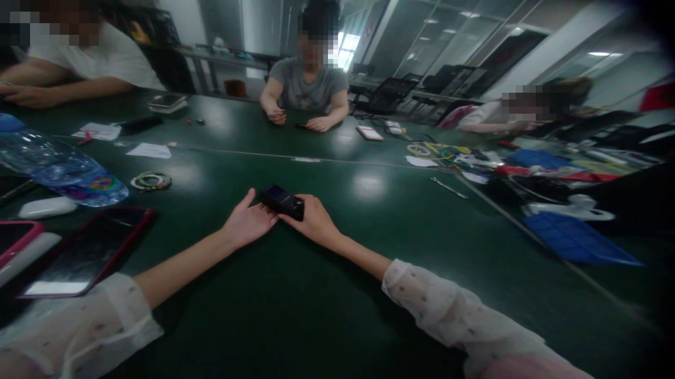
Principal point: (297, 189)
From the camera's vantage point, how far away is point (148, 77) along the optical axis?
2.753 ft

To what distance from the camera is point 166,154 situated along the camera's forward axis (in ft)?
1.597

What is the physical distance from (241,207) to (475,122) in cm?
174.4

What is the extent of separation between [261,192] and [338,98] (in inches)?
37.04

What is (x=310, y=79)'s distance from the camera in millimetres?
874

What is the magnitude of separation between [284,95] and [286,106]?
0.242 ft

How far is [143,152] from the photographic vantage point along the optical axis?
47.5cm

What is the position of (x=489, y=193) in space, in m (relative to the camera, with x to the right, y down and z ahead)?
(0.622, 0.018, 0.529)

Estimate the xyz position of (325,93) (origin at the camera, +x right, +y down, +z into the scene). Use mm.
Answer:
(152, -710, 914)

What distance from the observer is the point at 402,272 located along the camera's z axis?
0.809ft

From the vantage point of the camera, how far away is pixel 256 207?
334 mm

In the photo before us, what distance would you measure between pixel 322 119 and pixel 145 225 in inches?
30.09

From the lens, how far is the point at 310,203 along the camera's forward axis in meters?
0.314

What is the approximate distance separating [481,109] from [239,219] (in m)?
1.921

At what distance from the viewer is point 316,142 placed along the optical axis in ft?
2.495

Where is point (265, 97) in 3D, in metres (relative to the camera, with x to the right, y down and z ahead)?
(-0.164, -0.604, 0.819)

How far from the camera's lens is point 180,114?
2.281ft
